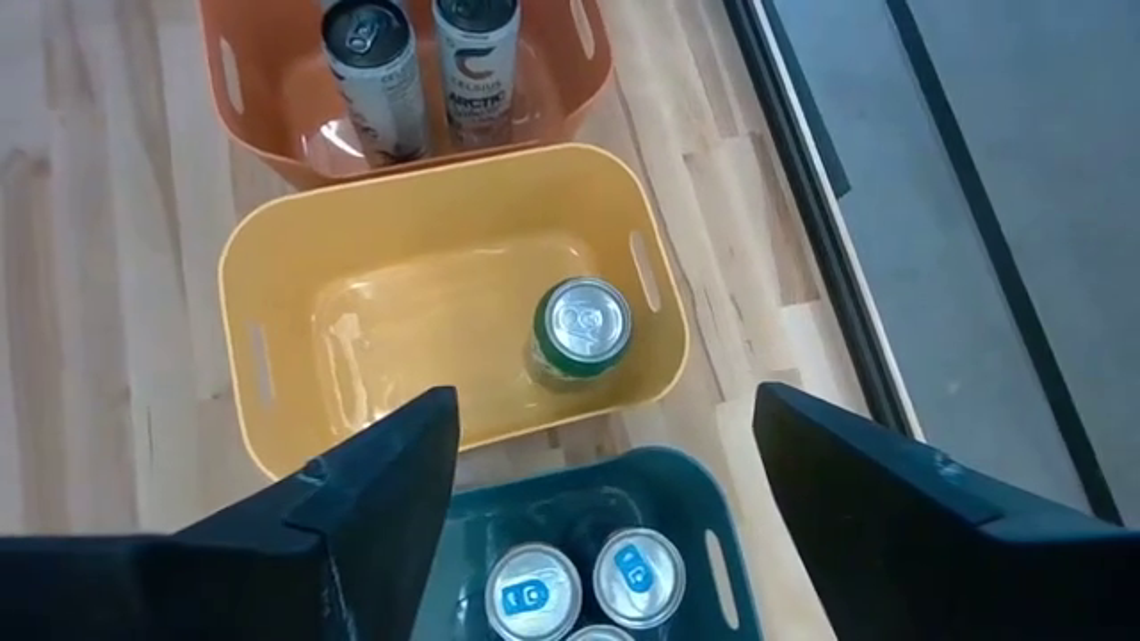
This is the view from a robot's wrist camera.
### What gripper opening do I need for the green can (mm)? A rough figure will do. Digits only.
61

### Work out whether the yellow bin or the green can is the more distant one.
yellow bin

